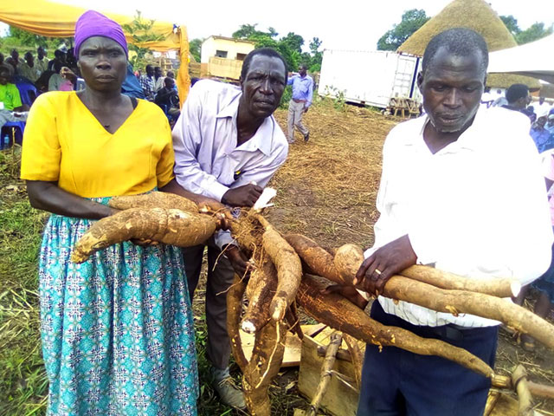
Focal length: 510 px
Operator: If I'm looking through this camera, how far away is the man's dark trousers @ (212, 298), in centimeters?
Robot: 203 centimeters
